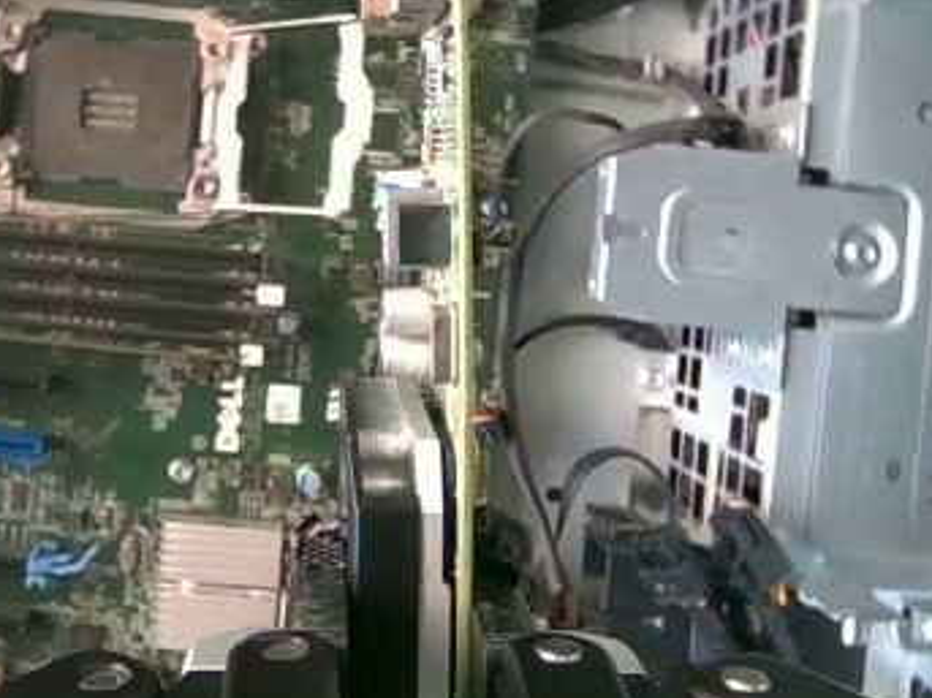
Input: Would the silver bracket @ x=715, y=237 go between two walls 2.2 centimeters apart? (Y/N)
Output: N
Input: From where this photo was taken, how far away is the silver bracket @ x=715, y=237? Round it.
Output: Maybe 29 centimeters.
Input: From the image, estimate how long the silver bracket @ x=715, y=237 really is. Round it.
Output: 9 centimeters end to end.
